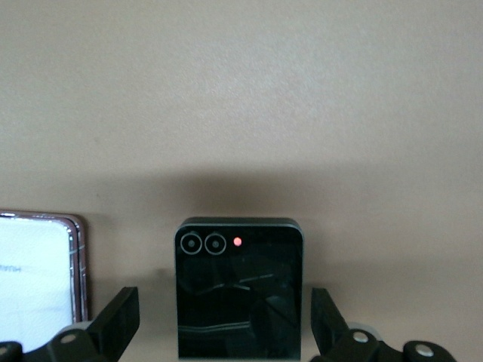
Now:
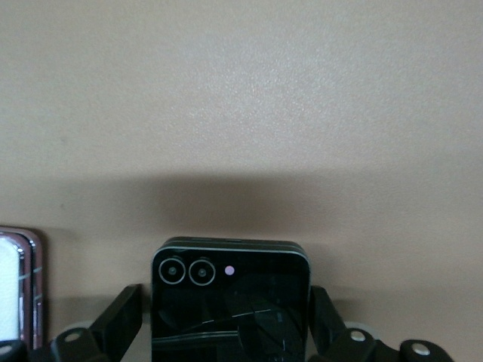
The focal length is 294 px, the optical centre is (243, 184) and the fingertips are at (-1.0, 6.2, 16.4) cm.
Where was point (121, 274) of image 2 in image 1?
[149, 250]
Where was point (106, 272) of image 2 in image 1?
[135, 248]
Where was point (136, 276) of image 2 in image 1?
[161, 250]
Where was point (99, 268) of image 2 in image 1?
[131, 245]
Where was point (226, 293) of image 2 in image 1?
[235, 261]
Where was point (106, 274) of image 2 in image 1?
[136, 249]
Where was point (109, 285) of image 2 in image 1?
[139, 259]
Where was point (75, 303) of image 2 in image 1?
[111, 274]
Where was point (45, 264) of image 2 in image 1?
[87, 243]
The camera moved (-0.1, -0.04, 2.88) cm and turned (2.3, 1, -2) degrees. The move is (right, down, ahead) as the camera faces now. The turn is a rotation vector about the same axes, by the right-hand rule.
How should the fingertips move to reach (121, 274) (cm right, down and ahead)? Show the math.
In image 1: (149, 250)
Lens distortion: small
With the camera's turn undone = (149, 250) rotated by (-2.3, -1, 2) degrees = (140, 259)
Shift in x = 140 - 121 = 19 px
Pixels from centre = 140 - 243 = -103 px
Depth = (focal length · move right - pixels from centre · move ahead) / shift = (294 · (-0.1) - (-103) · 2.88) / 19 = (-29.4 - (-296.64)) / 19 = 267.24 / 19 = 14.1 cm
Right of the camera = (x - centre x) · depth / focal length = (121 - 243) · 14.1 / 294 = -5.9 cm
Down from the camera = (y - centre y) · depth / focal length = (274 - 184) · 14.1 / 294 = 4.3 cm
Offset = (right, down, depth) - fingertips = (-5.9, 4.3, 14.1) - (-1.0, 6.2, 16.4) = (-4.9, -1.9, -2.3) cm
Would the fingertips close on that exact spot? no
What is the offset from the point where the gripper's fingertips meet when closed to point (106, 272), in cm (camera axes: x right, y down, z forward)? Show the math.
In image 1: (135, 248)
Lens distortion: small
With the camera's turn undone = (135, 248) rotated by (-2.3, -1, 2) degrees = (126, 257)
Shift in x = 126 - 106 = 20 px
Pixels from centre = 126 - 243 = -117 px
Depth = (focal length · move right - pixels from centre · move ahead) / shift = (294 · (-0.1) - (-117) · 2.88) / 20 = (-29.4 - (-336.96)) / 20 = 307.56 / 20 = 15.4 cm
Right of the camera ≈ -7.3 cm
Down from the camera ≈ 4.7 cm
Offset = (right, down, depth) - fingertips = (-7.3, 4.7, 15.4) - (-1.0, 6.2, 16.4) = (-6.3, -1.5, -1.0) cm
Would the fingertips close on that exact spot? no
